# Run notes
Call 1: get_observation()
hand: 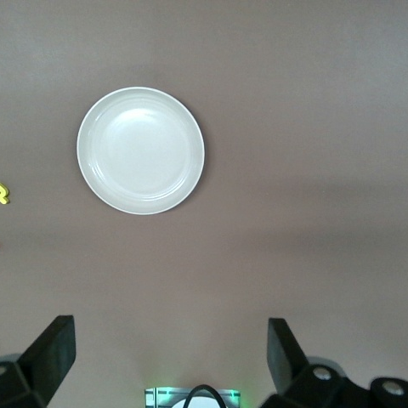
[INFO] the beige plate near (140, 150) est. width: 201 millimetres.
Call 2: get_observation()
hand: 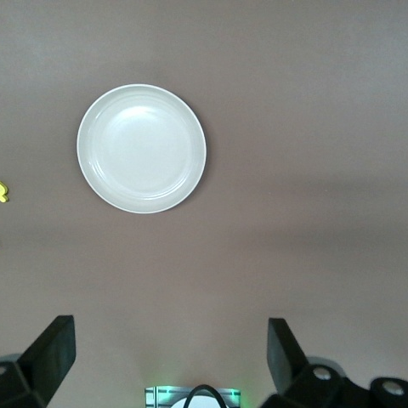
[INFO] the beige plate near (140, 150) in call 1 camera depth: 531 millimetres.
